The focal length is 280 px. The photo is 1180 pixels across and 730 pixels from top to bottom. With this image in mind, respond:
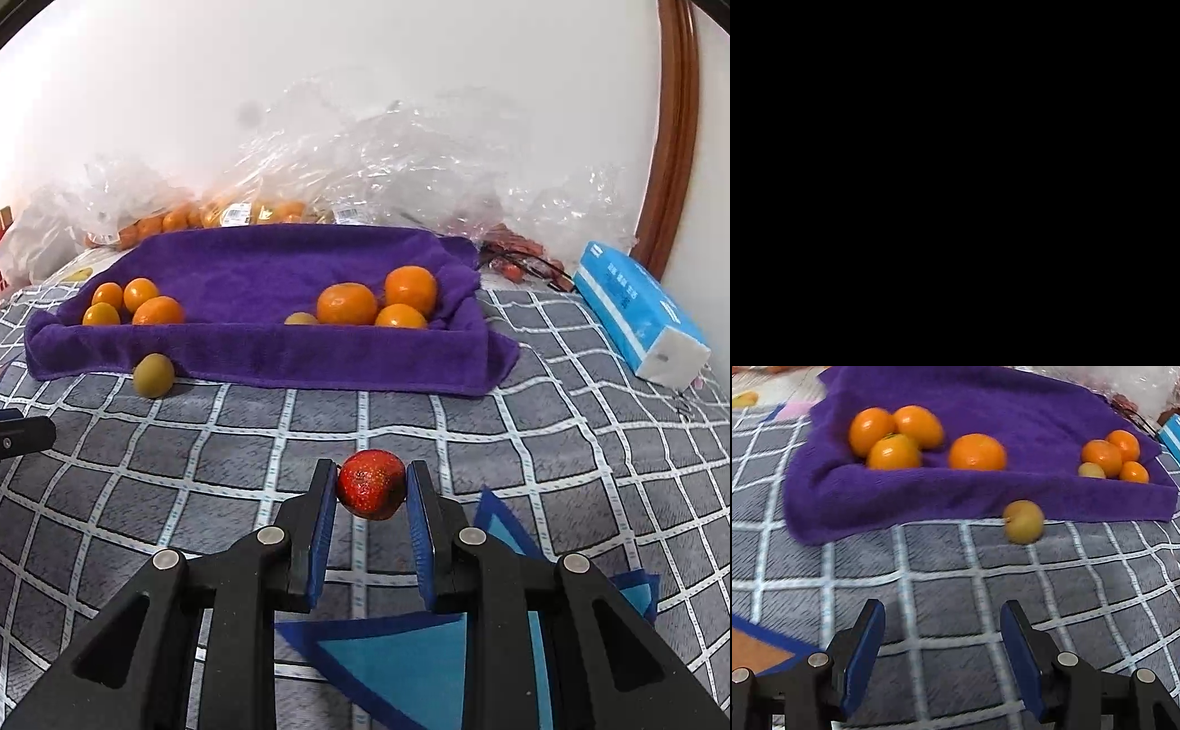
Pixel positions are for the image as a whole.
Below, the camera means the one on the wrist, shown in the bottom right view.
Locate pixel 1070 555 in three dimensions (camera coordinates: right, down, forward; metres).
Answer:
(0.079, 0.006, 0.181)

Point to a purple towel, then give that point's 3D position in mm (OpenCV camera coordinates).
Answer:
(993, 402), at (44, -162, 280)

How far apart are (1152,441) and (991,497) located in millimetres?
241

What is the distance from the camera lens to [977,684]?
11.8 cm

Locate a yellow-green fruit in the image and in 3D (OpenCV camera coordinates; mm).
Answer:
(1022,521), at (40, -16, 164)

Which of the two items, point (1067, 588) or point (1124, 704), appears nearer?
point (1124, 704)

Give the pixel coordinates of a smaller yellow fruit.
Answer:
(1091, 470)

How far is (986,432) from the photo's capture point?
0.786ft

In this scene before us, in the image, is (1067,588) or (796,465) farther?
(1067,588)

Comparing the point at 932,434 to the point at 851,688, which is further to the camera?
the point at 932,434

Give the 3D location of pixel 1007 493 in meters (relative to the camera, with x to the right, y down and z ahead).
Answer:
(0.032, -0.033, 0.164)

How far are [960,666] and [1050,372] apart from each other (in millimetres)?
404

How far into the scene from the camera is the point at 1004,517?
172 mm

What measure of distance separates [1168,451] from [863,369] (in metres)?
0.459

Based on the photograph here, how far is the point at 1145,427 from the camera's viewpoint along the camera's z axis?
0.374m

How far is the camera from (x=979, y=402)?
273 mm

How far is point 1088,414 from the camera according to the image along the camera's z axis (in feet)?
1.008

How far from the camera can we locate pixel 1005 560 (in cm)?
16.7

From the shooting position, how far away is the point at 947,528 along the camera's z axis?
17.0 cm

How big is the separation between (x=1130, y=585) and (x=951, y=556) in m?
0.136
